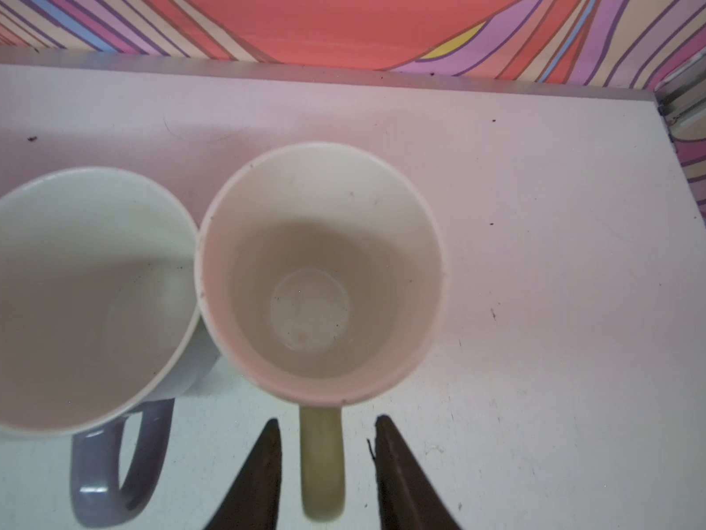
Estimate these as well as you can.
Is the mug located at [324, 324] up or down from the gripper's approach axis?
Go down.
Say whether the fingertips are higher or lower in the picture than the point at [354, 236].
The fingertips are lower in the picture.
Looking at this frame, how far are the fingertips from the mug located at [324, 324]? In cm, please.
My estimate: 9.7 cm.
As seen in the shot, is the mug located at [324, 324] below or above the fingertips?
The mug located at [324, 324] appears above the fingertips in the shot.
